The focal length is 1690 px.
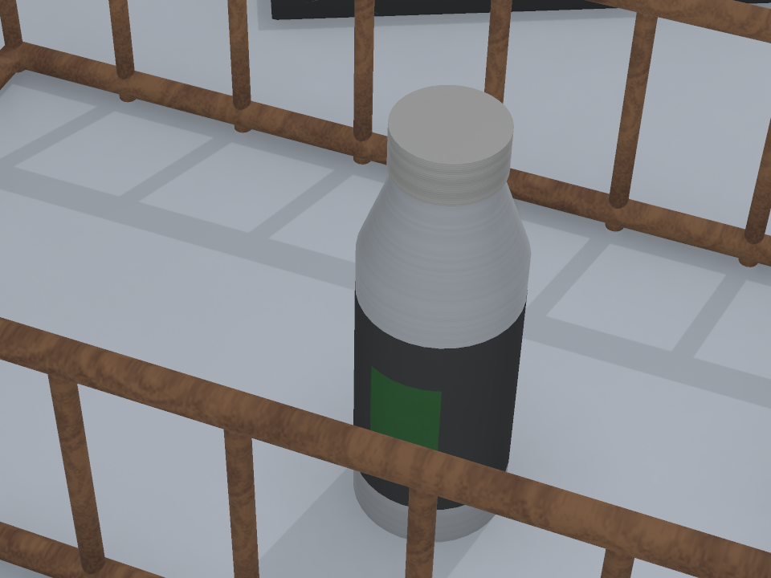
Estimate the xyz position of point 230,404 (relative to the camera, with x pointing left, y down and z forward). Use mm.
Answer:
(35, 26, 387)

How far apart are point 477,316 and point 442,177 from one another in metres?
0.042

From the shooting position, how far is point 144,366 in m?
0.394

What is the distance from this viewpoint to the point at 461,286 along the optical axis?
1.354 ft

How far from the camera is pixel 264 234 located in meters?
0.571

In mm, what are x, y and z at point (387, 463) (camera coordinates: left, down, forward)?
(0, 39, 377)

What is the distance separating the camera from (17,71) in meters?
0.632

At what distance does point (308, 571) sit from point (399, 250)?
109mm

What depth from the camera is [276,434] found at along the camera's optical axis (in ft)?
1.259

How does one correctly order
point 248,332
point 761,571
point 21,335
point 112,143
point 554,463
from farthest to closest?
point 112,143 → point 248,332 → point 554,463 → point 21,335 → point 761,571

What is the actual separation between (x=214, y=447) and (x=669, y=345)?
148mm

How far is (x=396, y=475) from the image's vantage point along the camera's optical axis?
37.7 cm

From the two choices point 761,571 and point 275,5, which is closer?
point 761,571

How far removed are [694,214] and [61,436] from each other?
0.256m

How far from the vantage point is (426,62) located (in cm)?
64.2

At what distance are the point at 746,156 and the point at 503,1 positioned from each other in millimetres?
127

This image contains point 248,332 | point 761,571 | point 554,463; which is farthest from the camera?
point 248,332

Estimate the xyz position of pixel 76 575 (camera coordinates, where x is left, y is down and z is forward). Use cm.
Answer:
(8.4, 7.8, 45.9)

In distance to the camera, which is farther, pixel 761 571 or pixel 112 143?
pixel 112 143

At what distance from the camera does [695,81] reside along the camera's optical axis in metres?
0.637

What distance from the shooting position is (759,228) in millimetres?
552

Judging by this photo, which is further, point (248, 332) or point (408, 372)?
point (248, 332)

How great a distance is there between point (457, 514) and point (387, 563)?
0.024 m
